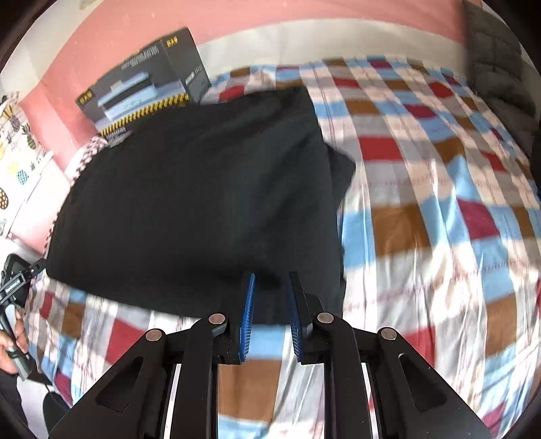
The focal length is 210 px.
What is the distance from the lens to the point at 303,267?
13.6cm

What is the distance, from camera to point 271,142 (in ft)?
0.599

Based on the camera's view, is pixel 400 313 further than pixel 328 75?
No

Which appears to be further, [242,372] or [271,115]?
[271,115]

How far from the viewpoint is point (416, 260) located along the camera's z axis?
0.177 meters

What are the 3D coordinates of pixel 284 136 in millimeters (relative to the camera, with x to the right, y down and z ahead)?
(15, -87, 188)

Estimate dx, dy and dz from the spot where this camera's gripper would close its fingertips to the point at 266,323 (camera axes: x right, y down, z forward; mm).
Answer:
(-3, 28, 2)

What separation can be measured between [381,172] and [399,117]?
0.190 meters

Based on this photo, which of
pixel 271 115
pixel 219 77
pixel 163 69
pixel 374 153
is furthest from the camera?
pixel 219 77

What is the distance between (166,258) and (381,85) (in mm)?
600

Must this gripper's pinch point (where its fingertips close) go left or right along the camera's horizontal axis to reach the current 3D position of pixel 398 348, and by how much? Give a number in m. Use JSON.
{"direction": "right", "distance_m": 0.046}

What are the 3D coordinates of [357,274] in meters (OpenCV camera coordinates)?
(0.086, 0.046, 0.186)

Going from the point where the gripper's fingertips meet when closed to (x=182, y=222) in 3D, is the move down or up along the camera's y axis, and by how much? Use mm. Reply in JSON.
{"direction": "up", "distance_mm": 41}

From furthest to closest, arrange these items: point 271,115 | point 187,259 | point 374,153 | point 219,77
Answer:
1. point 219,77
2. point 374,153
3. point 271,115
4. point 187,259

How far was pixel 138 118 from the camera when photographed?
0.500m

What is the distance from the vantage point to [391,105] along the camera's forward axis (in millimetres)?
342

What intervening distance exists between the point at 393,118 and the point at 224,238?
15.60 inches

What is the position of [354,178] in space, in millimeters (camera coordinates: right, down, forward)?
(113, -65, 255)

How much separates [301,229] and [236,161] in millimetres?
79

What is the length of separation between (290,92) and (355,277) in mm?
255

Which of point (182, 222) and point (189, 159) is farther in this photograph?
point (189, 159)

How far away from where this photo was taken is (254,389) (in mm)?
146

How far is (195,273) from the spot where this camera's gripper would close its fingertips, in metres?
0.058

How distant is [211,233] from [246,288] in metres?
0.064

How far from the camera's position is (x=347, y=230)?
214 millimetres

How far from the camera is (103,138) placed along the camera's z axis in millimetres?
548

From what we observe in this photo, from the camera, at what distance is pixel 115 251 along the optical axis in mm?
155
